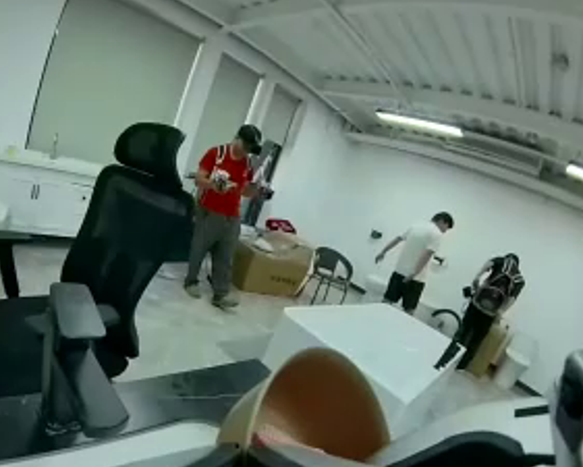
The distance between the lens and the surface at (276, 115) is 4.67 m.
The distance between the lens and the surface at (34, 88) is 2.18 m.
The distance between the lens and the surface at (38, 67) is 2.16 m.
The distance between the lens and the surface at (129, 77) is 2.94 m.
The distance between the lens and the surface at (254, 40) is 3.60 m.
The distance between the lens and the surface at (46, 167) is 2.12 m.
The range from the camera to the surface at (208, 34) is 3.38 m.
